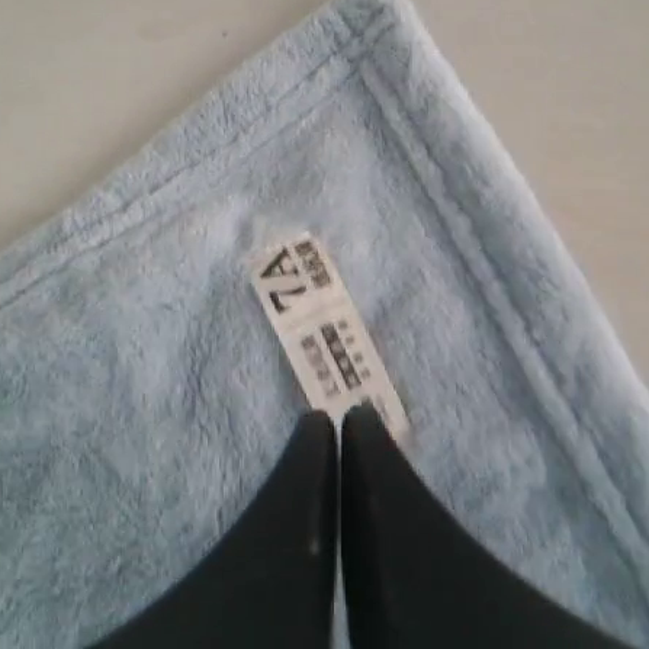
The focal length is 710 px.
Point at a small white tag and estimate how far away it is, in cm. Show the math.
Position in the image: (304, 296)
Endpoints: (292, 364), (365, 328)
Span in pixels = √((365 - 292)² + (364 - 328)²) = 81 px
Physical span ≈ 1.9 cm
Depth = focal length × physical span / span in pixels = 710 × 1.9 / 81 = 16.7 cm
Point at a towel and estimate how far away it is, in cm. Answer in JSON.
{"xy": [84, 410], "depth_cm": 17.6}
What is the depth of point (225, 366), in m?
0.172
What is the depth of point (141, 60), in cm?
20.2
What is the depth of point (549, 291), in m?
0.156
